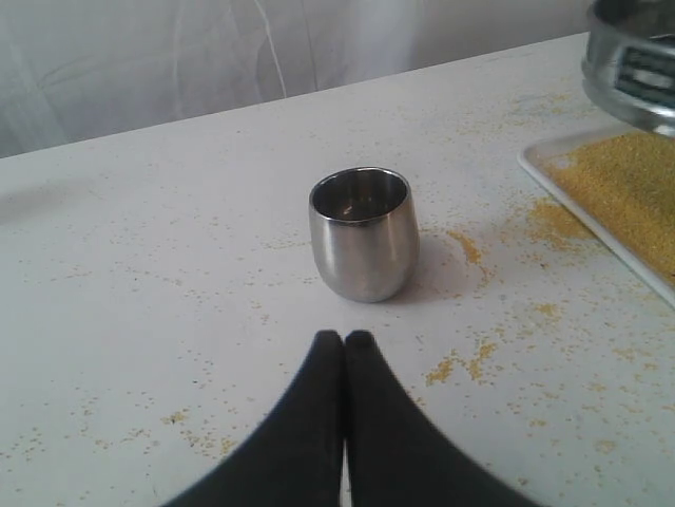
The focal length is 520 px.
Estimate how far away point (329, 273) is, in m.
0.336
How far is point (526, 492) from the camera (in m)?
0.238
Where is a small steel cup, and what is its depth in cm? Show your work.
Location: (362, 210)
Edge pixels: (353, 169), (375, 302)
Size in pixels = sqrt((375 - 353)**2 + (302 - 169)**2) = 135 px
Physical size ~ 9.1 cm
Depth = focal length * physical size / size in pixels = 520 * 9.1 / 135 = 35.1 cm
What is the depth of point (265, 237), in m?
0.435
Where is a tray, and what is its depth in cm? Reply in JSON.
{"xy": [533, 157], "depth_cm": 48.3}
